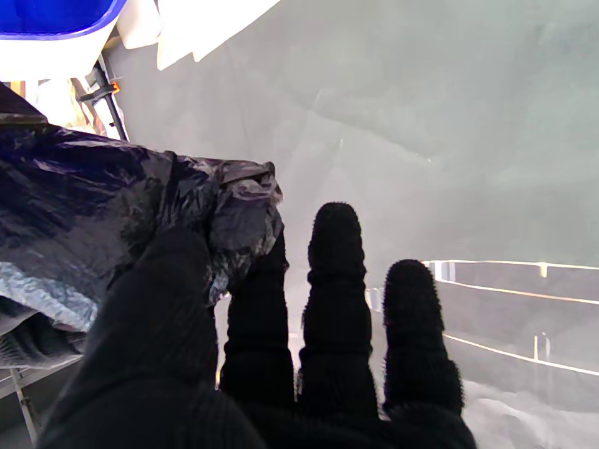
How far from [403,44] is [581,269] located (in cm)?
34.2

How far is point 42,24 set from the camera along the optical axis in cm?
21.6

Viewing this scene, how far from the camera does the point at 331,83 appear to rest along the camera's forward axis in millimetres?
546

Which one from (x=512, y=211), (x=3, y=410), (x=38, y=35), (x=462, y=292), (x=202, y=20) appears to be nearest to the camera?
(x=38, y=35)

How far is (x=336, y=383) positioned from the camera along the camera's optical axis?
10.9cm

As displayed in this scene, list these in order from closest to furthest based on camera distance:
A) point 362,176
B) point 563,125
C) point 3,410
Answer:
point 563,125
point 362,176
point 3,410

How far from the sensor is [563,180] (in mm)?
412

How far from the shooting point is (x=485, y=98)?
0.44 meters

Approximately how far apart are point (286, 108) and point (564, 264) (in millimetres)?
445

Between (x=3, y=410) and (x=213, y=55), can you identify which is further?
(x=3, y=410)

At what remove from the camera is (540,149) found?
1.376 feet

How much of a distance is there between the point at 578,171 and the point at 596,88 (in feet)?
0.27

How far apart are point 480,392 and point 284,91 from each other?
55.0cm

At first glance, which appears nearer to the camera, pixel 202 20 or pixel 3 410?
pixel 202 20

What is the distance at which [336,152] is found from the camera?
574 mm

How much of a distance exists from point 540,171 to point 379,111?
0.21 meters

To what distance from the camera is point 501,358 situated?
18.80 inches

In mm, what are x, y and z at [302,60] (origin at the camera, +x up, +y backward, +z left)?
(262, -562, -2)

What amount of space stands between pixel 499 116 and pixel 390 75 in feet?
0.48

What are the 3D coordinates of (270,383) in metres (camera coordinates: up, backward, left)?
(-0.056, -0.117, 0.010)

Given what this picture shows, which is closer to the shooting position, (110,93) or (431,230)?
(431,230)

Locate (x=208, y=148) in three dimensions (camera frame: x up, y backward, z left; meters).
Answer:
(0.171, -0.761, 0.208)

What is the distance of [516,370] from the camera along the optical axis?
1.528 ft
